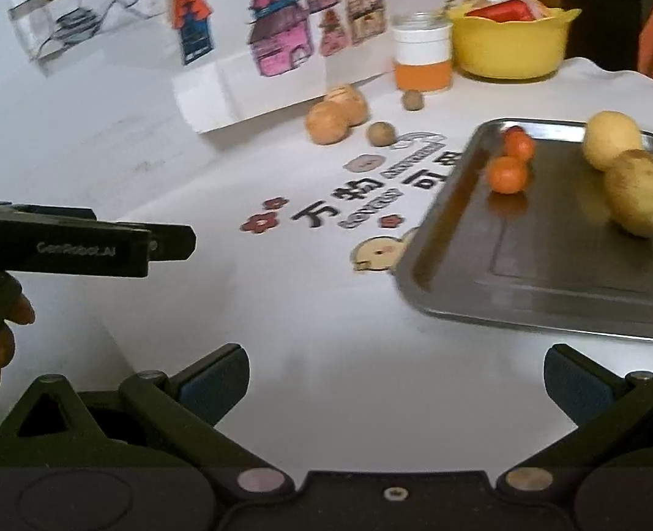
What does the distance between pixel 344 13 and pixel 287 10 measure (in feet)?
0.290

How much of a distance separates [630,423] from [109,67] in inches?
17.54

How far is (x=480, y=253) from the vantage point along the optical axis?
29.0 centimetres

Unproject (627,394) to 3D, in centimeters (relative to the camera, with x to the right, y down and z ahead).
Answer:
(5.7, 2.6, 7.3)

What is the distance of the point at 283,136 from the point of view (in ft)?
1.685

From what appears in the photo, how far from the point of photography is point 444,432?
0.192 meters

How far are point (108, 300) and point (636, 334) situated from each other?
1.132 feet

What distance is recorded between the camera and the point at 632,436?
6.2 centimetres

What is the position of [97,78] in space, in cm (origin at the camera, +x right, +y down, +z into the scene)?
(-21.7, -16.5, 35.9)

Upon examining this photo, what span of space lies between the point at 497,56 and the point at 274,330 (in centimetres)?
49.4

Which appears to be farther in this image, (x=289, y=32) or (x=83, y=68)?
(x=289, y=32)

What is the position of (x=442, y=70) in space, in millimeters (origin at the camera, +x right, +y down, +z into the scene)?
(150, -261, 559)

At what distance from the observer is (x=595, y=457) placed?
5.7 centimetres

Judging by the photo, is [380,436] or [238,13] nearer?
[380,436]

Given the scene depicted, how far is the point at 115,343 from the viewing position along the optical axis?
0.282 m

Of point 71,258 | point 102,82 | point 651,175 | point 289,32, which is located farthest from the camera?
point 289,32

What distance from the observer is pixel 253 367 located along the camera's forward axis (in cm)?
24.8

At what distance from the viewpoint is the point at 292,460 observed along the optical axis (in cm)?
19.7

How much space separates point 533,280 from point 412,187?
15.3 cm

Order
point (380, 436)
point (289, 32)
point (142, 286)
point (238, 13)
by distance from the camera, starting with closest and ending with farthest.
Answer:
point (380, 436) → point (142, 286) → point (238, 13) → point (289, 32)

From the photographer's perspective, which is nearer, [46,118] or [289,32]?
[46,118]

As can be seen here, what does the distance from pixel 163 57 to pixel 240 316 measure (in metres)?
0.277

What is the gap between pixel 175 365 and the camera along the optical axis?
258 mm
